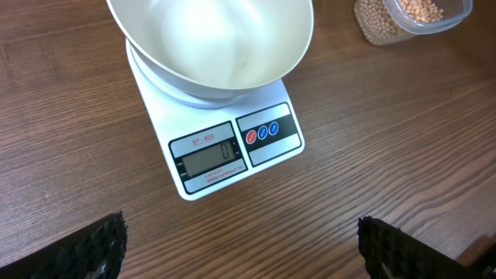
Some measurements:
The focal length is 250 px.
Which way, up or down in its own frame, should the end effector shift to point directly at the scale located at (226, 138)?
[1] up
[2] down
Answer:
[2]
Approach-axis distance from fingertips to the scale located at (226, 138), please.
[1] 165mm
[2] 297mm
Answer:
[1]
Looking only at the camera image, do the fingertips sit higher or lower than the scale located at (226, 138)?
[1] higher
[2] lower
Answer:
[2]
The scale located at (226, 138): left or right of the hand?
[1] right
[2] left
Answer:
[2]
